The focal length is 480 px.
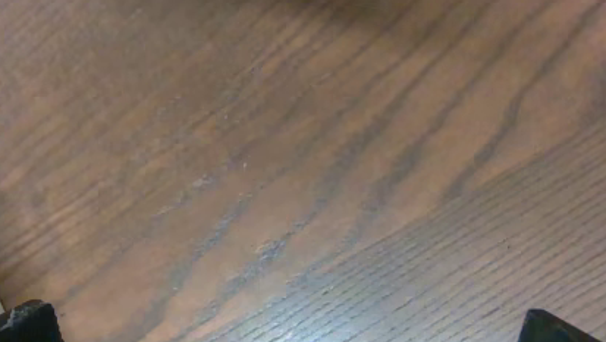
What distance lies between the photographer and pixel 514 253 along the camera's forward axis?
0.693 feet

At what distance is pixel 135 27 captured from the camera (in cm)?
22.2

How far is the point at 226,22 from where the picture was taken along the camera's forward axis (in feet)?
0.713

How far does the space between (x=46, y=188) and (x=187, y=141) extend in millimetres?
78

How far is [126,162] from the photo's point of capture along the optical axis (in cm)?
22.7

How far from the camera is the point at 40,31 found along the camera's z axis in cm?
22.7

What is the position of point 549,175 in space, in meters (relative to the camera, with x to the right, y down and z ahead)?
(0.105, 0.002, 0.207)

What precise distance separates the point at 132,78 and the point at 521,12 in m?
0.176

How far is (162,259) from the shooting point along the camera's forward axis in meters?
0.229

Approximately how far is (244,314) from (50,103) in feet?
0.462

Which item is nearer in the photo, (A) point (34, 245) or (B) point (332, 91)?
(B) point (332, 91)

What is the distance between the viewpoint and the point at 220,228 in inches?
8.83

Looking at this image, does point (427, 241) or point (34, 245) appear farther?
point (34, 245)

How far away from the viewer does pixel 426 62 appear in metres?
0.209

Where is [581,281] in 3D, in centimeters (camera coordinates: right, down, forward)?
(12.0, 4.7, 20.9)

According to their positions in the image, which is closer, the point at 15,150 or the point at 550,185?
the point at 550,185

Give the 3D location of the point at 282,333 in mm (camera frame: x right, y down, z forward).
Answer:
(-10, 77, 225)

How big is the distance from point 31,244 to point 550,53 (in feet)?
0.852

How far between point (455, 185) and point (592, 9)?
91mm

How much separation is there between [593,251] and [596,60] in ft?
0.264

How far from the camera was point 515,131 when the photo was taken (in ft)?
0.681
